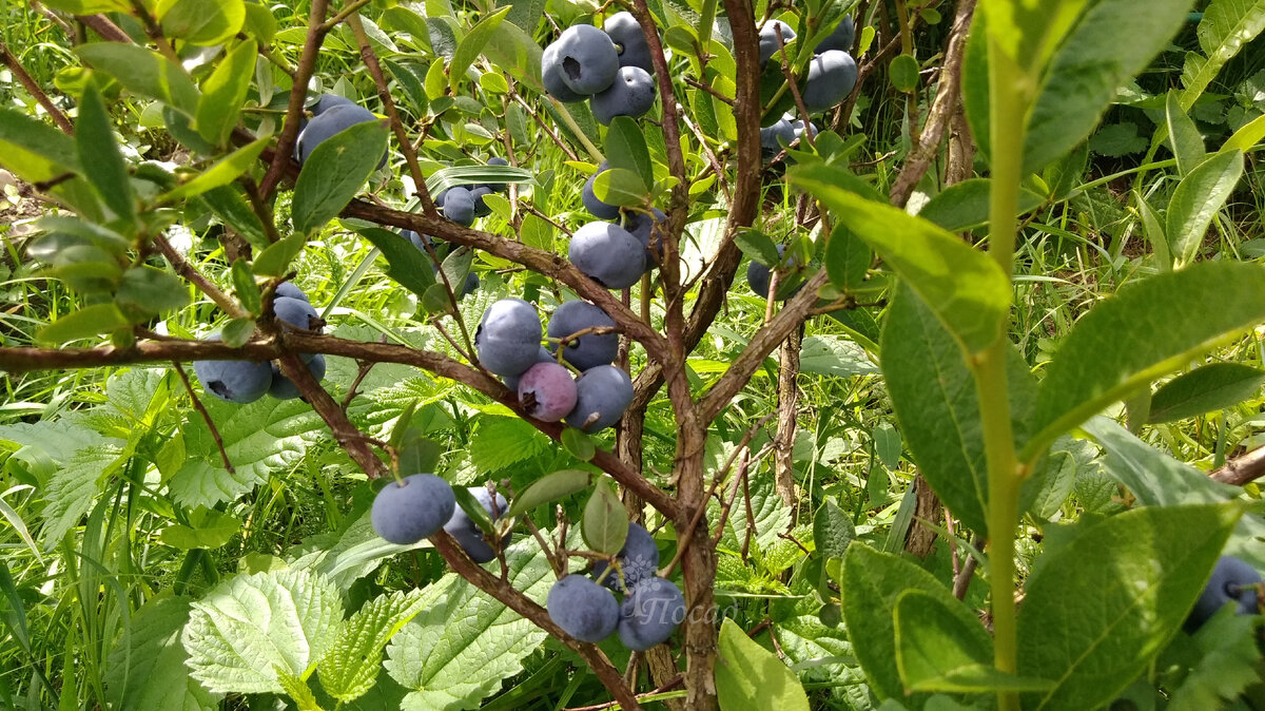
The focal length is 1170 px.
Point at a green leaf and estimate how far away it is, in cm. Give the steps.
Location: (1114, 600)
Edges: (1026, 704), (1231, 503)
Size in the image = √((1231 − 1026)² + (704 − 503)²) = 287 px
Actual size ≈ 4.0 cm
Distance = focal length × actual size ÷ size in the image = 1170 × 4.0 ÷ 287 = 16.3 cm
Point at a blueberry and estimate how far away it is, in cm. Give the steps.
Location: (412, 508)
Edges: (373, 524), (451, 493)
Size in the image = √((451 − 373)² + (524 − 493)²) = 84 px
Actual size ≈ 1.6 cm
Distance = focal length × actual size ÷ size in the image = 1170 × 1.6 ÷ 84 = 22.3 cm
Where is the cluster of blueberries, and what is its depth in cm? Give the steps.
Location: (545, 368)
Edges: (483, 315), (627, 405)
Size in the image = √((627 − 483)² + (405 − 315)²) = 170 px
Actual size ≈ 3.4 cm
Distance = focal length × actual size ÷ size in the image = 1170 × 3.4 ÷ 170 = 23.4 cm
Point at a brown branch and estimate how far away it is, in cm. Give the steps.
Location: (537, 617)
Edges: (432, 537), (640, 706)
Size in the image = √((640 − 432)² + (706 − 537)²) = 268 px
Actual size ≈ 5.4 cm
Distance = focal length × actual size ÷ size in the image = 1170 × 5.4 ÷ 268 = 23.6 cm
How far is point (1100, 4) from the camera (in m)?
0.142
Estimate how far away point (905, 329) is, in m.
0.174
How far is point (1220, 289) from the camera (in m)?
0.142
